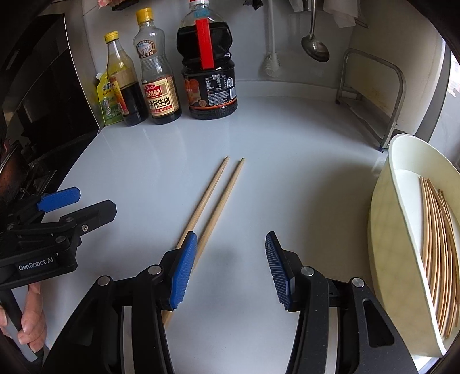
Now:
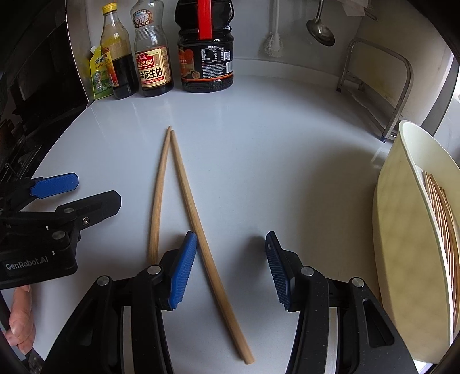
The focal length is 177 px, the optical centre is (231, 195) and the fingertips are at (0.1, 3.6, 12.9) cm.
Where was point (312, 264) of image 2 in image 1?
[313, 265]
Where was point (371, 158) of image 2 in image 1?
[370, 169]
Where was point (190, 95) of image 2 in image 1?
[198, 122]
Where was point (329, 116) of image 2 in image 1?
[329, 133]
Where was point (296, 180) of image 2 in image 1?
[299, 198]
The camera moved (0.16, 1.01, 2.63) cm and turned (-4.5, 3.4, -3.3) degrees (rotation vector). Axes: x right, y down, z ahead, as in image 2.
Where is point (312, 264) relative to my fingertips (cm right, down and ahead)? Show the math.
In image 1: (313, 265)
Lens distortion: too large to triangulate
Depth ≈ 11.6 cm
Right of the camera ≈ 6.2 cm
Down from the camera ≈ 5.2 cm
From the fingertips = (right, down, depth) − fingertips = (6.2, 5.2, 11.6) − (0.1, 3.6, 12.9) = (6.1, 1.6, -1.3) cm
If I closed now, would that point be between the fingertips? no
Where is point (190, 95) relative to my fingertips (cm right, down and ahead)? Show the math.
In image 1: (198, 122)
Lens distortion: too large to triangulate
Depth ≈ 27.4 cm
Right of the camera ≈ -7.3 cm
Down from the camera ≈ -17.9 cm
From the fingertips = (right, down, depth) − fingertips = (-7.3, -17.9, 27.4) − (0.1, 3.6, 12.9) = (-7.4, -21.5, 14.5) cm
If I closed now, would that point be between the fingertips? no
